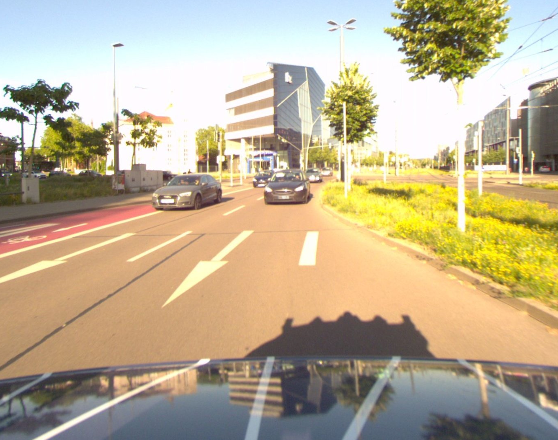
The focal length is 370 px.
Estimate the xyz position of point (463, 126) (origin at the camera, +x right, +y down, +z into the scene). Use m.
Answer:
(3.50, -1.79, 6.95)

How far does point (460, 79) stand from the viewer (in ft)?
22.0

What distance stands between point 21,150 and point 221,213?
49.0 m

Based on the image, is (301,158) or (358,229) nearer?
(358,229)

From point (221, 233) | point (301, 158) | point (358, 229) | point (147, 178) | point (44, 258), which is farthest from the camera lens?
point (301, 158)

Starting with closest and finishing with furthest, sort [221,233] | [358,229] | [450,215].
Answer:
[358,229] → [221,233] → [450,215]

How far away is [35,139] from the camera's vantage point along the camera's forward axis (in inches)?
718

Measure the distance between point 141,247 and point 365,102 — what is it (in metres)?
12.8

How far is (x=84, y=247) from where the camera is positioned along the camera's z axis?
8.52m

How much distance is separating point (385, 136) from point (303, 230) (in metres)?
24.7

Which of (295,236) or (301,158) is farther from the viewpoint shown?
(301,158)

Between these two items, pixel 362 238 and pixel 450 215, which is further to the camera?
pixel 450 215

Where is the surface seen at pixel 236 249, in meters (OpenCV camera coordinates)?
(-0.90, 0.58, 7.89)

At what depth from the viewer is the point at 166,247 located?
8369 millimetres

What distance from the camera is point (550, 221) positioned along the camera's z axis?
1057cm

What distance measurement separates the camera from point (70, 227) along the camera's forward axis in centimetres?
1138

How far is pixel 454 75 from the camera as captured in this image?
265 inches

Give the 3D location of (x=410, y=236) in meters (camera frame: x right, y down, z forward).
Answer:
(2.47, 0.28, 7.19)

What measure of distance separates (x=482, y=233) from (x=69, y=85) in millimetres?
18711

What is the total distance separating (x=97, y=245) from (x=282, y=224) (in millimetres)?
4880

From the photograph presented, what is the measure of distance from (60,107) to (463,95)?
19.4 meters

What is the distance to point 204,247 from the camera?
8172mm

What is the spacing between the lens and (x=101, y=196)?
2014 centimetres
